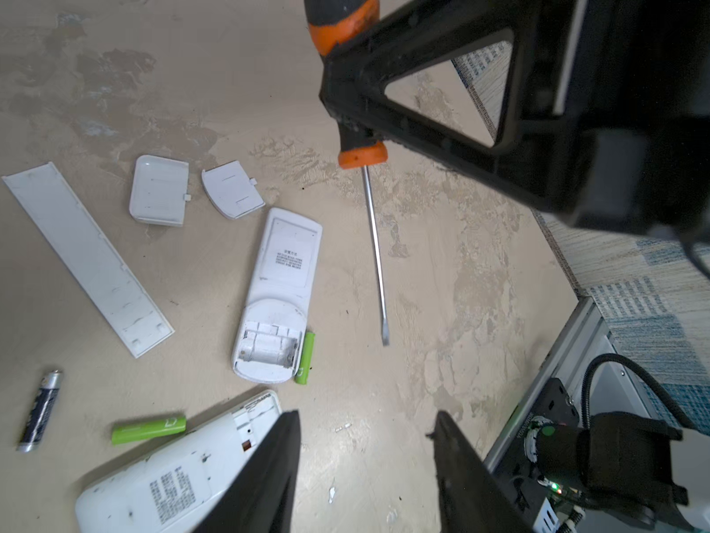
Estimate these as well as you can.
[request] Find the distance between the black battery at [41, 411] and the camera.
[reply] 7.7 in.
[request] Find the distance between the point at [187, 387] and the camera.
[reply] 9.4 in.
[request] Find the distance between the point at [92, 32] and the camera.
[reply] 10.5 in.
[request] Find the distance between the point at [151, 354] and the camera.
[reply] 9.2 in.
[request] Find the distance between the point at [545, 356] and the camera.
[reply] 17.7 in.
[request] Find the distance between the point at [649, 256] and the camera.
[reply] 18.1 in.
